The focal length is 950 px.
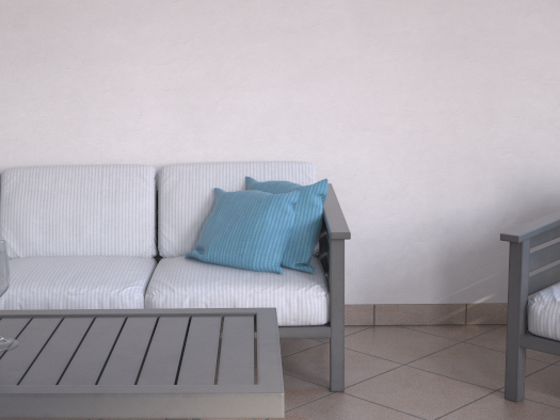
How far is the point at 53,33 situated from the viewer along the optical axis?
4.00 m

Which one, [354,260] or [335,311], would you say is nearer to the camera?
[335,311]

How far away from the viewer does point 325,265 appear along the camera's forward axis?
4.02 meters

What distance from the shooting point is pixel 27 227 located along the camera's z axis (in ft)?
12.6

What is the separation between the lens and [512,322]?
10.9 feet

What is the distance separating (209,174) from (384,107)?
2.66 ft

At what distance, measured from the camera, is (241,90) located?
407cm

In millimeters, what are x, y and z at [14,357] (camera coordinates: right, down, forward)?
(-686, 383, 2392)

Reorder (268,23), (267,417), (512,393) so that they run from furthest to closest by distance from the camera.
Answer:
(268,23) → (512,393) → (267,417)

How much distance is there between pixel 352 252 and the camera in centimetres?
420

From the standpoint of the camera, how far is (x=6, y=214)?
12.7 ft

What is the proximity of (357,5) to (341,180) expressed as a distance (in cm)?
74

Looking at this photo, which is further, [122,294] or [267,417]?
[122,294]

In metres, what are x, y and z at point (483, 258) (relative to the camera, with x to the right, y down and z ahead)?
(0.88, 0.21, 4.22)

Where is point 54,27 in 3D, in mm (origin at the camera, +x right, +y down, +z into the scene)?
(-965, -786, 3995)

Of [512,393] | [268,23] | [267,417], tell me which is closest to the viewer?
[267,417]

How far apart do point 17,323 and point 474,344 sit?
80.7 inches

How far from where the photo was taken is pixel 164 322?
270cm

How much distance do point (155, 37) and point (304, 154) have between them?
0.81 metres

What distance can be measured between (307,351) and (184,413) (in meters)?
1.81

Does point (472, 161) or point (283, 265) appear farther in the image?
point (472, 161)

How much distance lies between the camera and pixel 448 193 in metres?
4.17

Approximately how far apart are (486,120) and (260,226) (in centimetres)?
118
